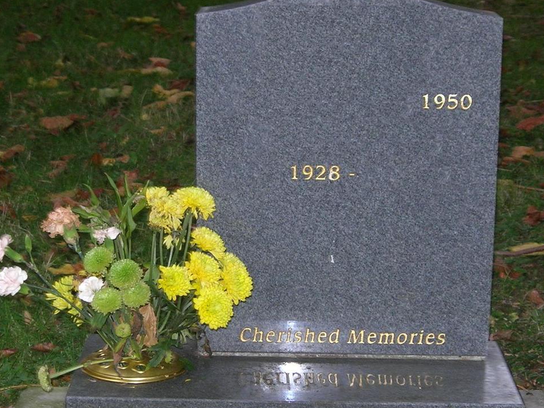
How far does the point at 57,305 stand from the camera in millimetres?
3549

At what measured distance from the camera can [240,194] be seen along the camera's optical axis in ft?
12.1

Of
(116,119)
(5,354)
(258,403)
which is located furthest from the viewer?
(116,119)

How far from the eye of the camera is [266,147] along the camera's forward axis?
364cm

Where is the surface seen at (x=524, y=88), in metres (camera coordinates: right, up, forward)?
(1.51, 0.69, 7.07)

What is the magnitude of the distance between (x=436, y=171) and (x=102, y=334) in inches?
44.5

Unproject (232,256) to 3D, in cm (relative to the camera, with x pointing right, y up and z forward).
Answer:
(-12, -16, 357)

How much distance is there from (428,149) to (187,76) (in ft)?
13.0

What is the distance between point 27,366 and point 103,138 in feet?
8.25

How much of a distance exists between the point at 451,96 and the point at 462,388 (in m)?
0.88

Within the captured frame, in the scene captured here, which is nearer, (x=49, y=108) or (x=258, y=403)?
(x=258, y=403)

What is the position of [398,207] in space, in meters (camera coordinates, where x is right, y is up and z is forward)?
(0.39, -0.01, 3.68)

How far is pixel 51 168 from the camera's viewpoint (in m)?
6.02

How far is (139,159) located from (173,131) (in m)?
0.41

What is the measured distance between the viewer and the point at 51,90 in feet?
23.7

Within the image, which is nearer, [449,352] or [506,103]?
[449,352]

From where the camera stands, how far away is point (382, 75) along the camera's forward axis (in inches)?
141

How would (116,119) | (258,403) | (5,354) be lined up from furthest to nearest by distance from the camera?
(116,119) > (5,354) > (258,403)

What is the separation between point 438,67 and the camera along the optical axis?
357 cm

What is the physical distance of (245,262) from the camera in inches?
147

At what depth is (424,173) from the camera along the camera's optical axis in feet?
12.0

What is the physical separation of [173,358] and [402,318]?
2.45 feet

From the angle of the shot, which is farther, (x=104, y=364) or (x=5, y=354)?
(x=5, y=354)
